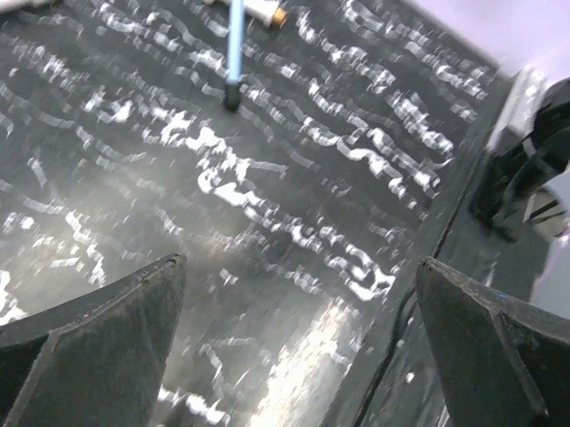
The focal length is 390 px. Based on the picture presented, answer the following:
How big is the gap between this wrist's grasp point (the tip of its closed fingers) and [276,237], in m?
0.221

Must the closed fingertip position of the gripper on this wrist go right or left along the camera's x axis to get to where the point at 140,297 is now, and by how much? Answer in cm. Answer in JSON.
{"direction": "left", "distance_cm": 4.7}

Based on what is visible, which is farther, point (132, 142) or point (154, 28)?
point (154, 28)

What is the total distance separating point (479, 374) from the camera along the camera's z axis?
0.094 m

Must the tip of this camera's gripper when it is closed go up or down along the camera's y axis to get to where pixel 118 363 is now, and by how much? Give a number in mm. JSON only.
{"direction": "down", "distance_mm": 19}

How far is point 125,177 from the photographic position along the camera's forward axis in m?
0.355

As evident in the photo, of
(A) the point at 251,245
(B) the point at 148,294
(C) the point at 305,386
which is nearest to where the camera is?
(B) the point at 148,294

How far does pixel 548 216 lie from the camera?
495 millimetres

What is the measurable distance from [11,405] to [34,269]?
0.276m

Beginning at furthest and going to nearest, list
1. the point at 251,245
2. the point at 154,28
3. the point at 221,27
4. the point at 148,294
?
the point at 221,27 → the point at 154,28 → the point at 251,245 → the point at 148,294

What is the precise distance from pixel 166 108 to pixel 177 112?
0.037 ft

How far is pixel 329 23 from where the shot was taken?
561 millimetres

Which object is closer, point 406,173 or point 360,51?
point 406,173

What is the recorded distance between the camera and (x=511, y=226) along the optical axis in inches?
18.06

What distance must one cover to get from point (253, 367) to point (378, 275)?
0.153 m

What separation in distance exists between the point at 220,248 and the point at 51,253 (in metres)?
0.131

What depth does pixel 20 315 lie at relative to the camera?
0.922 feet

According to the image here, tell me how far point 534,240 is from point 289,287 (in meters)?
0.337

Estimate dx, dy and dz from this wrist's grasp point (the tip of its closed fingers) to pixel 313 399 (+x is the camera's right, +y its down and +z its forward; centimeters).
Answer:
(1.8, 13.2, 16.0)

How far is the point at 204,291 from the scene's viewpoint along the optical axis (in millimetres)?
327

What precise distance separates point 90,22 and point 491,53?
0.627 meters

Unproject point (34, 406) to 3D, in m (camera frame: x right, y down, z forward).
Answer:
(-0.044, 0.034, 0.069)

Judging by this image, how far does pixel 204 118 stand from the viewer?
412 mm

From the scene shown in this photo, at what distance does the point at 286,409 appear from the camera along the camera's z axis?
30.0 cm

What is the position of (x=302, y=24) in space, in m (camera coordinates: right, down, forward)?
(0.025, -0.265, 0.540)

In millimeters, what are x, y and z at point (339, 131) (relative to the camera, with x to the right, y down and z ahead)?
(66, -99, 461)

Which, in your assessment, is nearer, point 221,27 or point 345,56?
point 221,27
